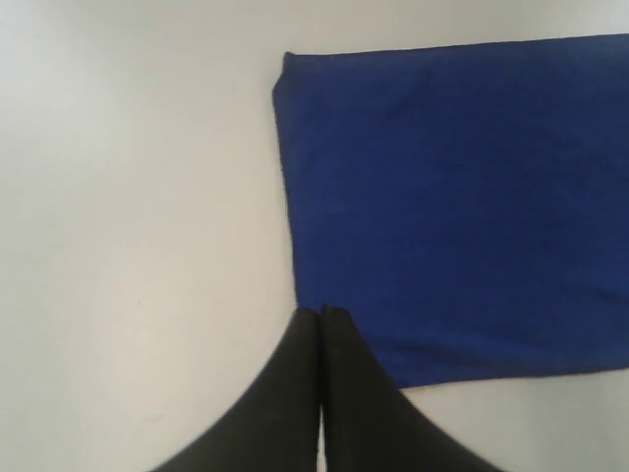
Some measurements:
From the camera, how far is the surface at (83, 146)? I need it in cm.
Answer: Approximately 42.3cm.
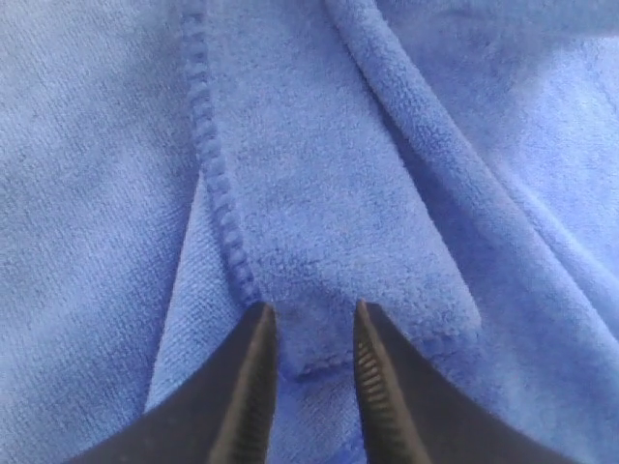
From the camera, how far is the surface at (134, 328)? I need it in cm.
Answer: Approximately 12.1cm.
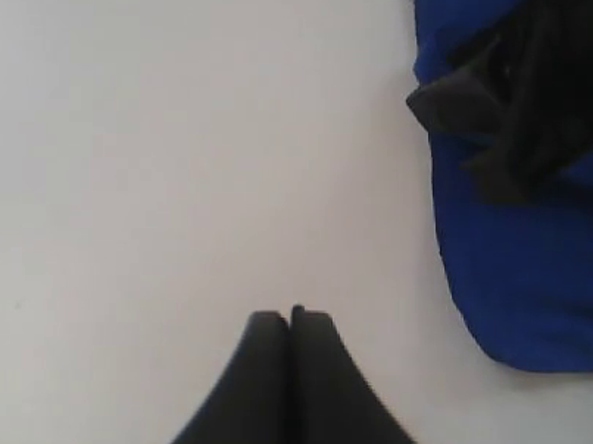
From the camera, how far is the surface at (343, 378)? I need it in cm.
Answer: Approximately 9.4cm.
